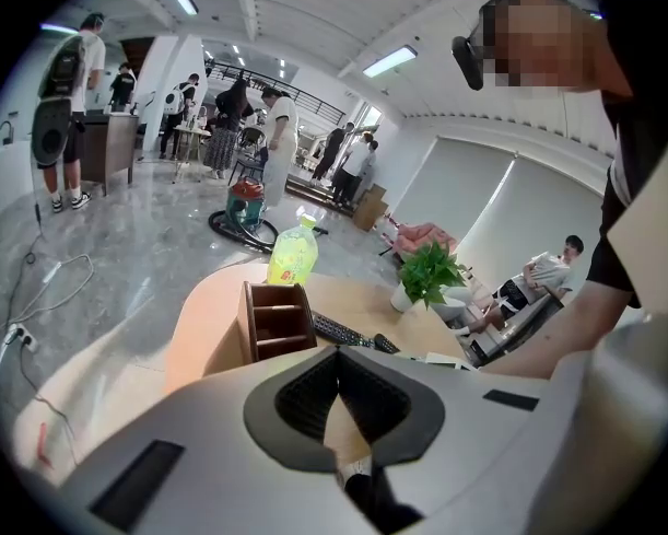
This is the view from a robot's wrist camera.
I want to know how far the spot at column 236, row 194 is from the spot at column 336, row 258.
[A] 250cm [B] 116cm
[B] 116cm
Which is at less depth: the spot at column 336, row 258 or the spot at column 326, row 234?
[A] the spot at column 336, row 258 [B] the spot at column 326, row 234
[A] the spot at column 336, row 258
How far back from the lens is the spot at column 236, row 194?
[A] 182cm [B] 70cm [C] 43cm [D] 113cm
[D] 113cm
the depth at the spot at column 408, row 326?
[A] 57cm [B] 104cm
[A] 57cm
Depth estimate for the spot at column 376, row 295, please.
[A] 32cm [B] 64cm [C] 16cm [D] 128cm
[B] 64cm
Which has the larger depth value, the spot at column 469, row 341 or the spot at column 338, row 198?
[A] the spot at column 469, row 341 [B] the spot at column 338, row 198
[B] the spot at column 338, row 198
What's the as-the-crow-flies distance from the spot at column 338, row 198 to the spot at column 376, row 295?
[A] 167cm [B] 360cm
[B] 360cm
